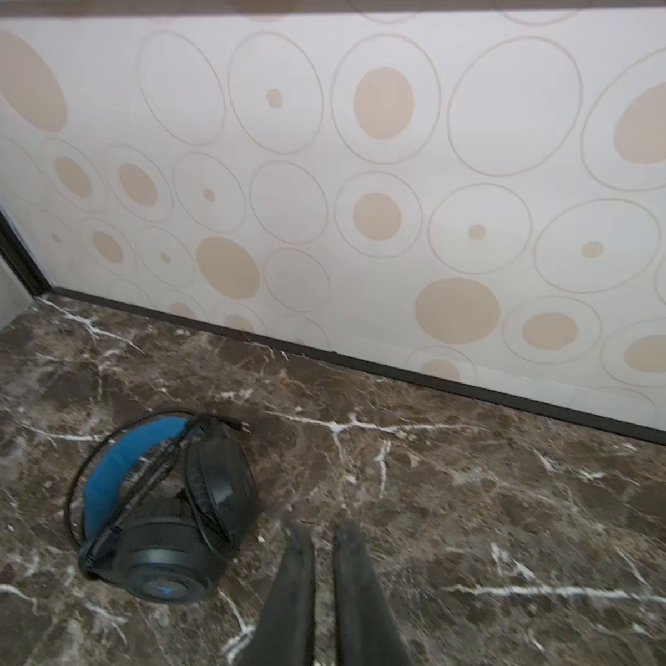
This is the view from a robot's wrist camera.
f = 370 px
lateral correction for the black headphones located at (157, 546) ... Left
Gripper-view vertical move to the black headphones ... Down
